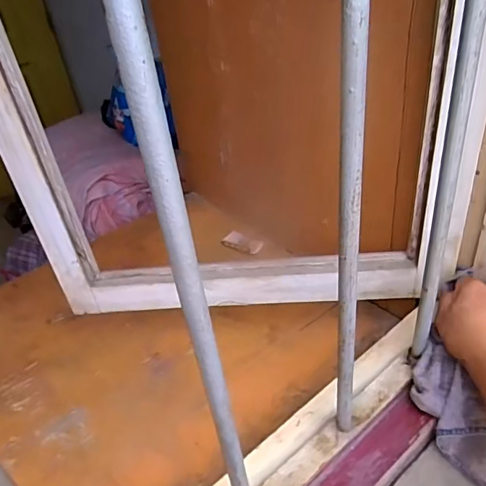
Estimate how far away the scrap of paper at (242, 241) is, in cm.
78.6
